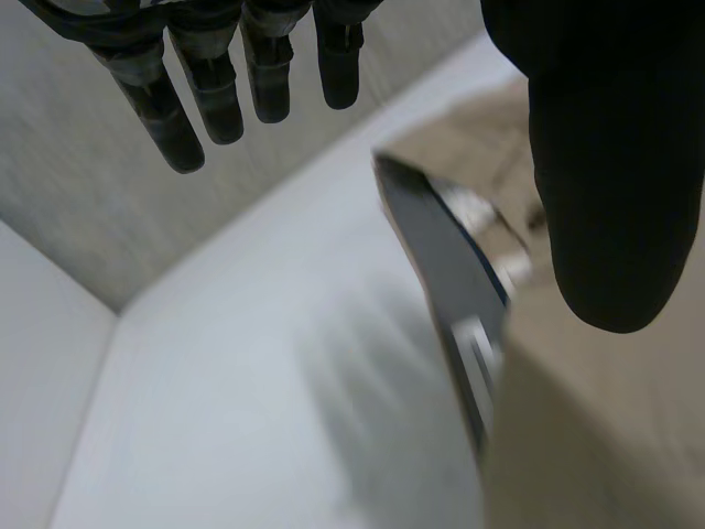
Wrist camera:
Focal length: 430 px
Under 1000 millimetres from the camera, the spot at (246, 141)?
Yes
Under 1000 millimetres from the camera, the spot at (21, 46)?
Yes
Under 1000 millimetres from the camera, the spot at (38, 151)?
Yes
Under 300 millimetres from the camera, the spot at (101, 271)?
No
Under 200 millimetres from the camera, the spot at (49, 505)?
No
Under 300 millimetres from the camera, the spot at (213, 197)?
No
